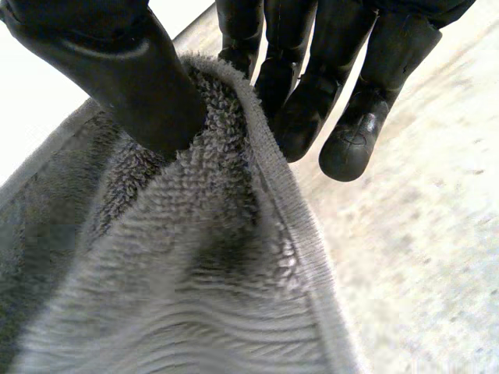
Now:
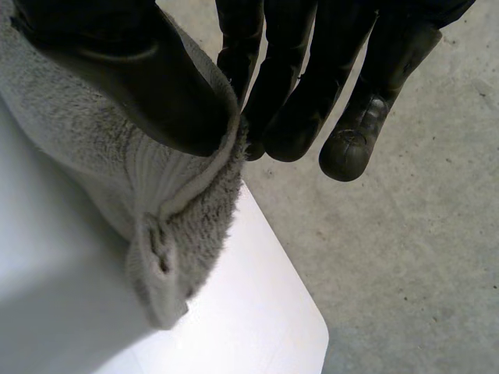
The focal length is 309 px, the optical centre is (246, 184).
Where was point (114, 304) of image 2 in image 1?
out of view
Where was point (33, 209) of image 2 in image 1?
out of view
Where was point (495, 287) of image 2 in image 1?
out of view
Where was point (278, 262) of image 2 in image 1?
out of view
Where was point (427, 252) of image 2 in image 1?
out of view
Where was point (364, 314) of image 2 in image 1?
out of view
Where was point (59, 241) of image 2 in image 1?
out of view
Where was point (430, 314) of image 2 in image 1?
out of view
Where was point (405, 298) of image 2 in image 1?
out of view
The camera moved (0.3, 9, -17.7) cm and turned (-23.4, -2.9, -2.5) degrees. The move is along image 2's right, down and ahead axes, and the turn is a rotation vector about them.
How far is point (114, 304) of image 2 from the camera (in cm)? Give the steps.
In image 1: out of view, so can't triangulate
Depth by eye ≈ 34.3 cm
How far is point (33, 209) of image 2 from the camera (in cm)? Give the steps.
In image 1: out of view, so can't triangulate
Depth by eye ≈ 31.8 cm
